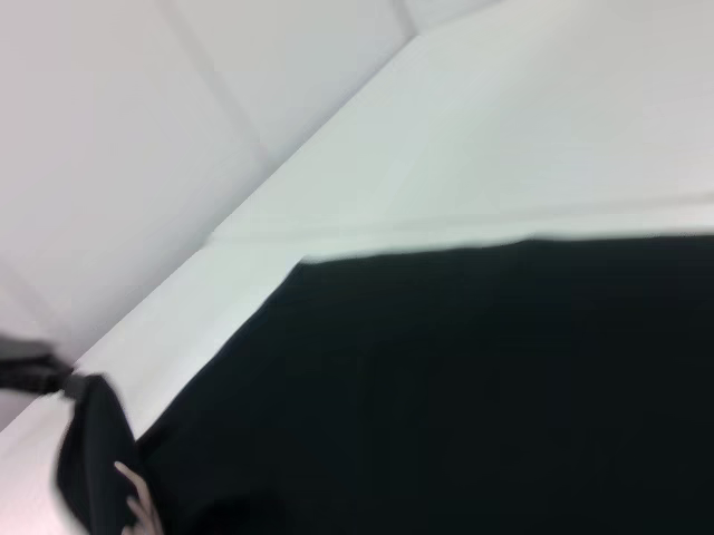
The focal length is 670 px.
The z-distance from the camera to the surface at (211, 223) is 104 cm.
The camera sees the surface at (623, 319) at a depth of 40 cm.
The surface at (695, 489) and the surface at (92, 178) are 84 cm apart.
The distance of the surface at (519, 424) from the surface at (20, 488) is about 52 cm.
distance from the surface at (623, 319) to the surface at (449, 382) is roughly 11 cm
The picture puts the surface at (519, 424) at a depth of 38 cm.
